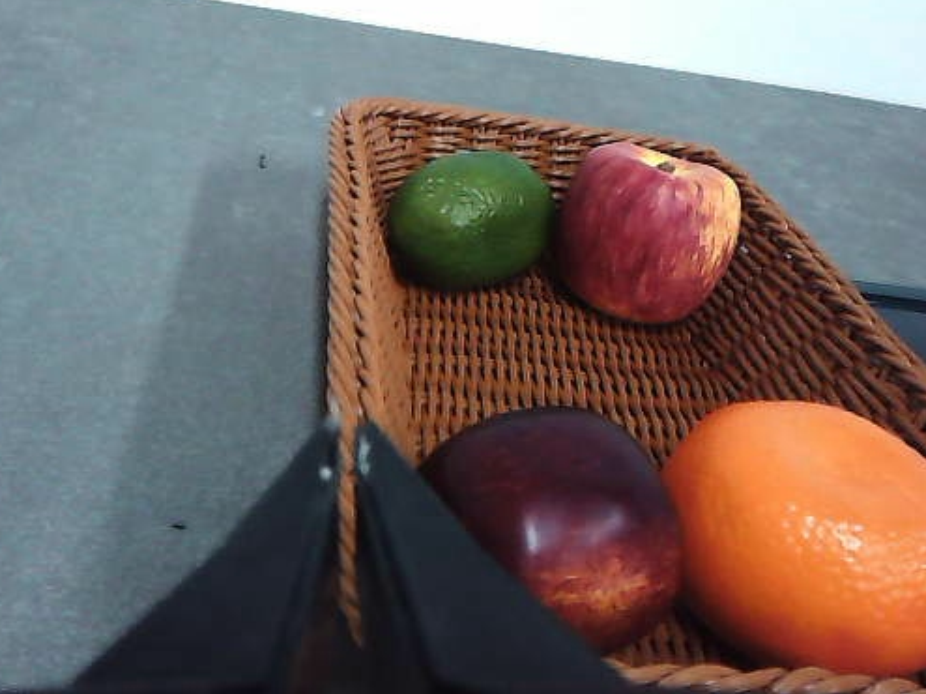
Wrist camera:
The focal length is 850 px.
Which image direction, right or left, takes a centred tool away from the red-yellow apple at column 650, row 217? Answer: Left.
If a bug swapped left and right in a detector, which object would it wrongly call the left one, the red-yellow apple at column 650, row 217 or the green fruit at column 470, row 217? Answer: The red-yellow apple.
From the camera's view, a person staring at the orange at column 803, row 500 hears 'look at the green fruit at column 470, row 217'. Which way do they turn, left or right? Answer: Left.
